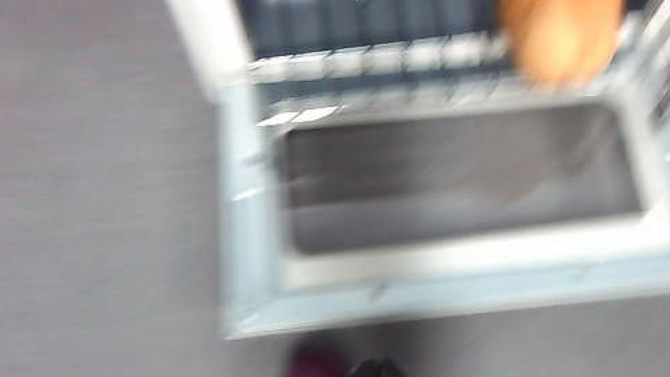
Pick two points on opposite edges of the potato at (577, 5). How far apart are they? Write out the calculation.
Actual size ≈ 6.0 cm
Endpoints: (498, 5), (624, 5)
Size in the image = 624 - 498 = 126 px
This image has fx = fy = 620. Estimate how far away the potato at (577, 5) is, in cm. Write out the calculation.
Distance from the camera = focal length * actual size / size in the image = 620 * 6.0 / 126 = 29.5 cm
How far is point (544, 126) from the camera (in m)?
0.452
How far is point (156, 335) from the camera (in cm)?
39.5
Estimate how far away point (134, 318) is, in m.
0.398
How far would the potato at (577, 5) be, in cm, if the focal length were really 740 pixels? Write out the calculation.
Distance from the camera = focal length * actual size / size in the image = 740 * 6.0 / 126 = 35.2 cm
